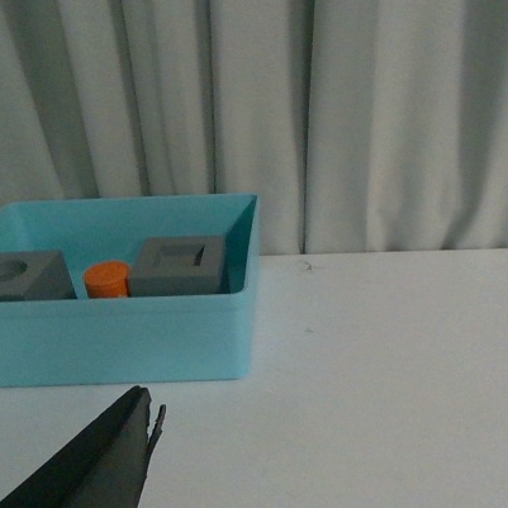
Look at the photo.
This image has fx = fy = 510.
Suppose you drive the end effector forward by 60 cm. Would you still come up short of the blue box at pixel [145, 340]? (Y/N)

N

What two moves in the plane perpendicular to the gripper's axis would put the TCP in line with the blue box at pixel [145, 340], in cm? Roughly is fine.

left: 14 cm / down: 21 cm

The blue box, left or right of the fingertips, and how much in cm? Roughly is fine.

left: 14 cm

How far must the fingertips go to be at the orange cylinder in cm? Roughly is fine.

44 cm

